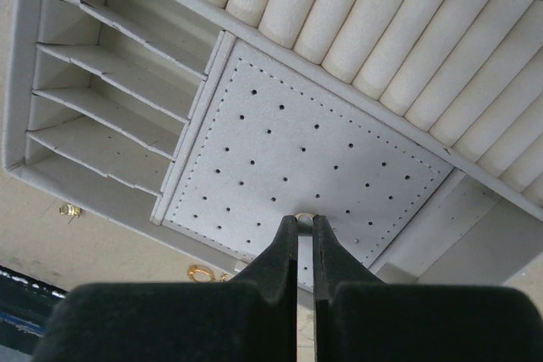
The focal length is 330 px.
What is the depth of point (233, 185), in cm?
15.0
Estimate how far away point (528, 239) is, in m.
0.15
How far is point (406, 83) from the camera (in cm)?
12.9
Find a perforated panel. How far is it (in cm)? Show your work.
Position in the image: (300, 144)
Edge pixels: (199, 131), (389, 241)
Apparent span = sqrt((389 - 199)**2 + (241 - 131)**2) = 220 px
True span ~ 10.0 cm
Distance = focal length * true span / apparent span = 330 * 10.0 / 220 = 15.0 cm
